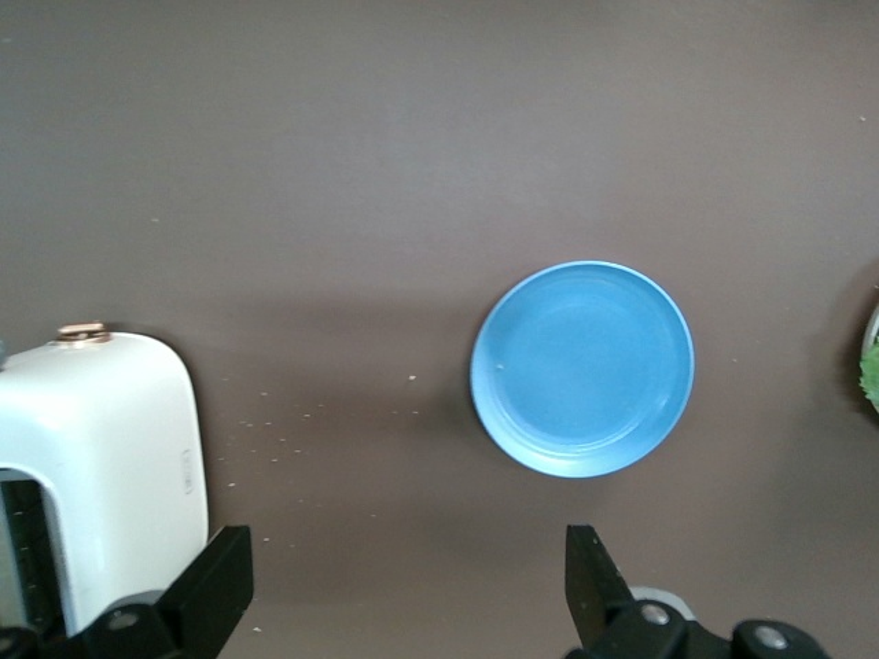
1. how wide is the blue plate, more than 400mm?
no
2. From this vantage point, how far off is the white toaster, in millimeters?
338
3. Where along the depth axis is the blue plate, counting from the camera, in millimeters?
487
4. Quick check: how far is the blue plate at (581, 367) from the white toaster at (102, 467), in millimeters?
380
